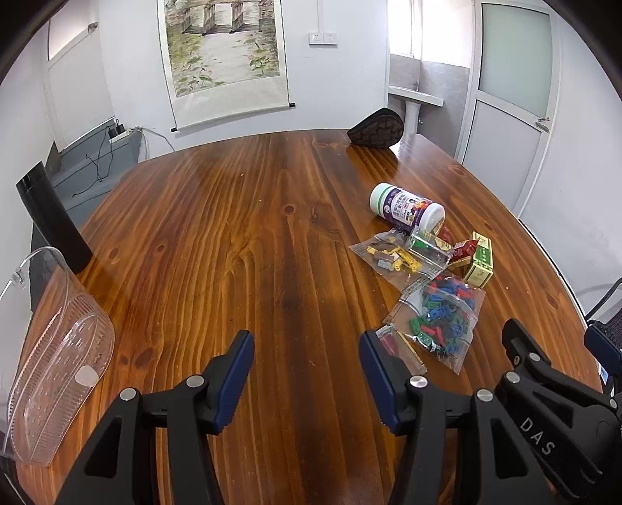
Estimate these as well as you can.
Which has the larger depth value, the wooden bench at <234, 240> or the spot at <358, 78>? The spot at <358, 78>.
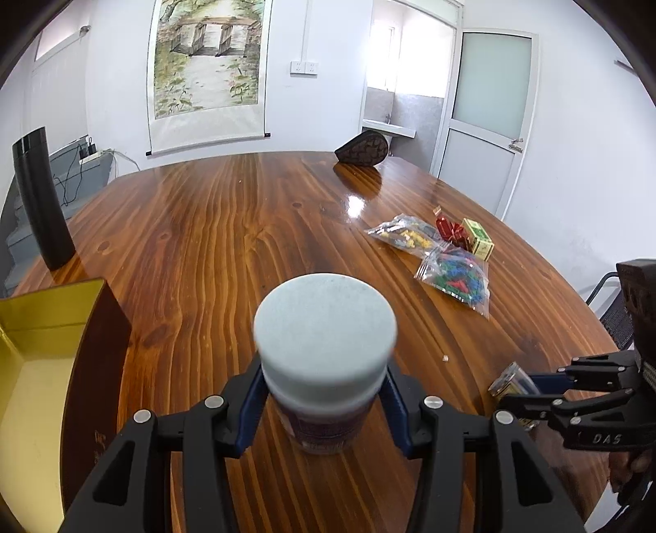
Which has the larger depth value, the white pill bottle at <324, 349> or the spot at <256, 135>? The spot at <256, 135>.
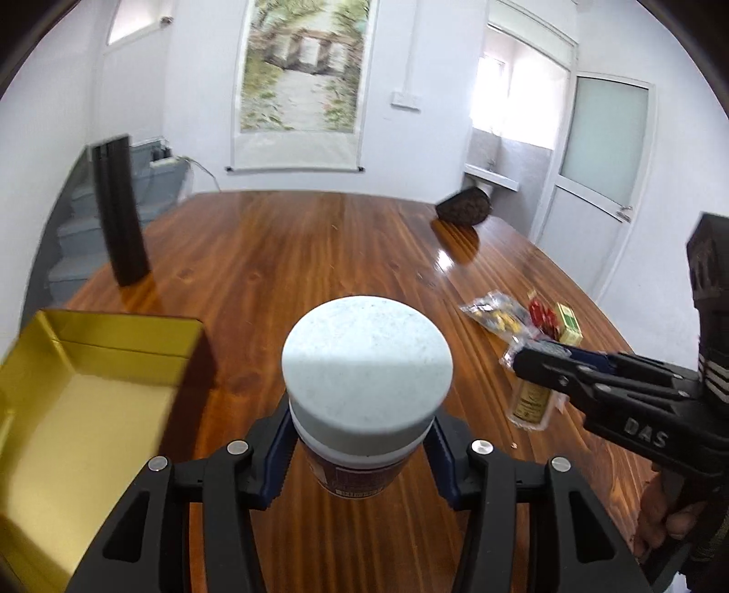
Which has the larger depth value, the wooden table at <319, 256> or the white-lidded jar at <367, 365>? The wooden table.
